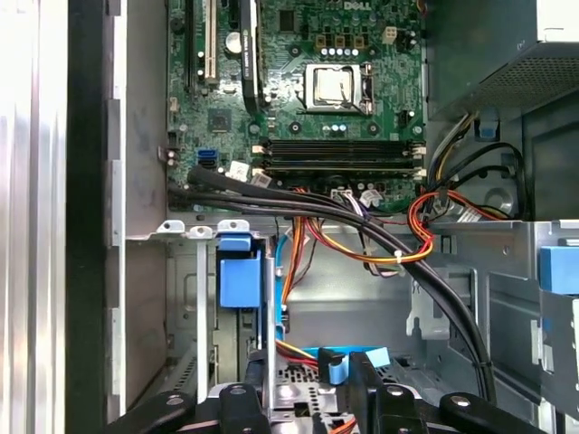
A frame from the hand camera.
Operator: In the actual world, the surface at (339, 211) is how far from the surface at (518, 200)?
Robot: 205 mm
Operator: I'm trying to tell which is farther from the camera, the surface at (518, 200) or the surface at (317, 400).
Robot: the surface at (518, 200)
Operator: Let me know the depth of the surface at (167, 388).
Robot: 261 mm
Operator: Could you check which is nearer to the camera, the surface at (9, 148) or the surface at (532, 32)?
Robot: the surface at (532, 32)
